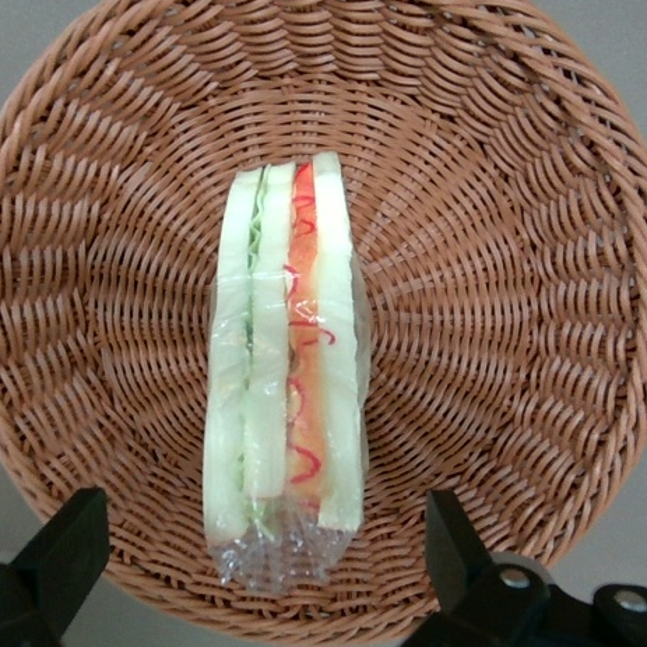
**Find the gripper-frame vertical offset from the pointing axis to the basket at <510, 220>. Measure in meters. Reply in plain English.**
The up/down offset of the basket at <510, 220> from the tool axis, in the tool frame, is 0.085 m up.

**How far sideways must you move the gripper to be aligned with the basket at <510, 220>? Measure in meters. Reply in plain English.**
The lateral shift required before the jaws line up with the basket at <510, 220> is 0.103 m to the right.

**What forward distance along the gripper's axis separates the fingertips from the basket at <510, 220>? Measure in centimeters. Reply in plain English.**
The approach-axis offset between the TCP and the basket at <510, 220> is 9.7 cm.

